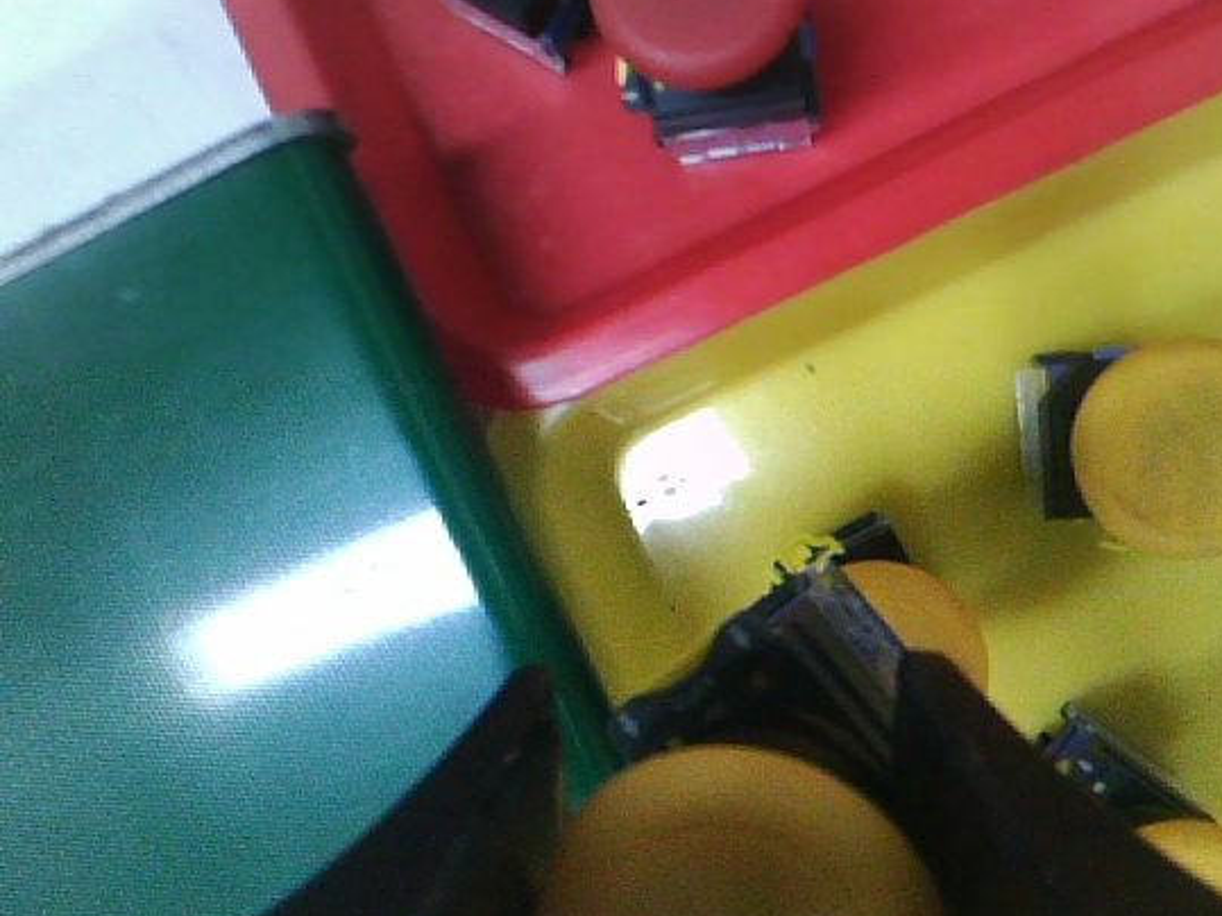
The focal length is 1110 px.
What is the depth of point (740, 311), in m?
0.23
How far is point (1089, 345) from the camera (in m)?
0.26
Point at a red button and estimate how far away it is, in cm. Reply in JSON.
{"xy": [697, 5], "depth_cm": 19.5}
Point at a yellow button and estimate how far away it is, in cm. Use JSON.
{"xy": [1191, 447], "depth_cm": 18.7}
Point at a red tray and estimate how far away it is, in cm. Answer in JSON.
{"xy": [989, 53], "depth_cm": 25.7}
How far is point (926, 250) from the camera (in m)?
0.24
